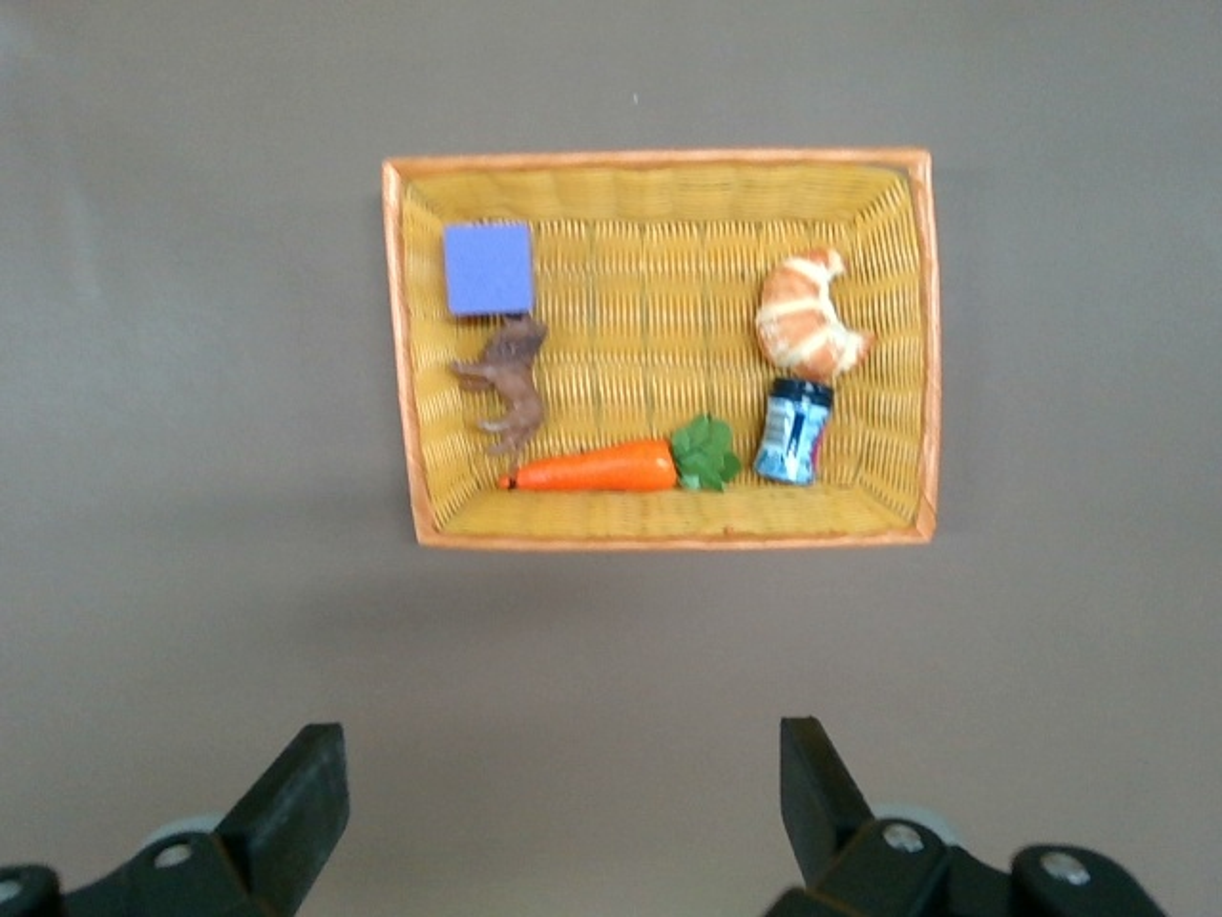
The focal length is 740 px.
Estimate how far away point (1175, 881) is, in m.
0.648
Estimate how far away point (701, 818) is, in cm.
64.5
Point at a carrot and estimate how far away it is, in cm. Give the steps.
Position in the image: (631, 467)
Opposite edges: (524, 465), (674, 465)
Apparent span = 674 - 524 = 150 px
Real span ~ 12.1 cm
Depth = focal length * real span / apparent span = 740 * 12.1 / 150 = 59.7 cm
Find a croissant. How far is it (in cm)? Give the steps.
Position in the image: (804, 339)
Opposite edges: (784, 262), (833, 379)
Apparent span = sqrt((833 - 784)**2 + (379 - 262)**2) = 127 px
Real span ~ 9.5 cm
Depth = focal length * real span / apparent span = 740 * 9.5 / 127 = 55.4 cm
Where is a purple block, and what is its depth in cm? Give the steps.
Position in the image: (489, 281)
Opposite edges: (486, 226), (491, 313)
Apparent span = sqrt((491 - 486)**2 + (313 - 226)**2) = 87 px
Real span ~ 6.1 cm
Depth = focal length * real span / apparent span = 740 * 6.1 / 87 = 51.9 cm
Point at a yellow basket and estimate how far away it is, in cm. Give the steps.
Position in the image: (655, 247)
Opposite edges: (397, 353), (938, 347)
Apparent span = sqrt((938 - 397)**2 + (353 - 347)**2) = 541 px
Real span ~ 39.4 cm
Depth = focal length * real span / apparent span = 740 * 39.4 / 541 = 53.9 cm
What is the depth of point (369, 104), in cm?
58.1
